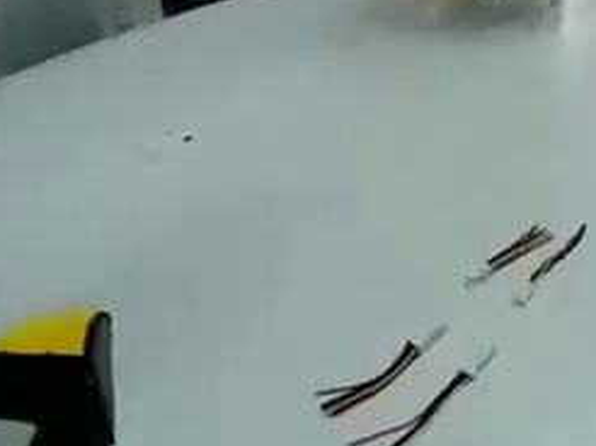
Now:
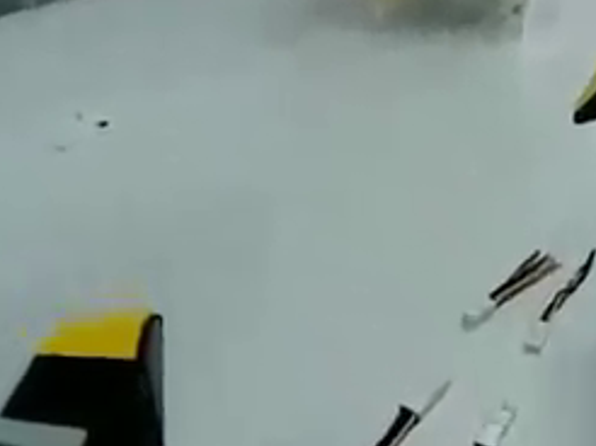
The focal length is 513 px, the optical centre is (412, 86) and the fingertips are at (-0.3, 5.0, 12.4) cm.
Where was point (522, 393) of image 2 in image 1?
[505, 336]
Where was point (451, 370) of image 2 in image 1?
[449, 317]
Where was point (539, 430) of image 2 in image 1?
[517, 363]
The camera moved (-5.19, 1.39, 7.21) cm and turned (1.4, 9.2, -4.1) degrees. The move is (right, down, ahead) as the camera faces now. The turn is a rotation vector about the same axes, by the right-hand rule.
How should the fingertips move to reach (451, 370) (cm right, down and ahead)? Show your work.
Same point in image 1: (449, 317)
Lens distortion: large, but it has little effect on this depth
With the camera's turn undone = (449, 317) rotated by (-1.4, -9.2, 4.1) degrees = (349, 332)
Disparity in x = 349 - 451 = -102 px
Pixels from centre = 349 - 412 = -63 px
Depth = (focal length * move right - pixels from centre * move ahead) / disparity = (513 * (-5.19) - (-63) * 7.21) / (-102) = (-2662.47 - (-454.23)) / (-102) = -2208.24 / (-102) = 21.6 cm
Right of the camera ~ 1.9 cm
Down from the camera ~ 13.4 cm
Offset = (right, down, depth) - fingertips = (1.9, 13.4, 21.6) - (-0.3, 5.0, 12.4) = (2.2, 8.4, 9.2) cm
Would the fingertips close on that exact spot? no
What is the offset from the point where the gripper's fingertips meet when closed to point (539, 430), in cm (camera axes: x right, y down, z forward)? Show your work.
Same point in image 1: (517, 363)
Lens distortion: too large to triangulate
Estimated depth ~ 18.6 cm
Right of the camera ~ 5.7 cm
Down from the camera ~ 15.3 cm
Offset = (right, down, depth) - fingertips = (5.7, 15.3, 18.6) - (-0.3, 5.0, 12.4) = (6.0, 10.3, 6.2) cm
Would the fingertips close on that exact spot? no
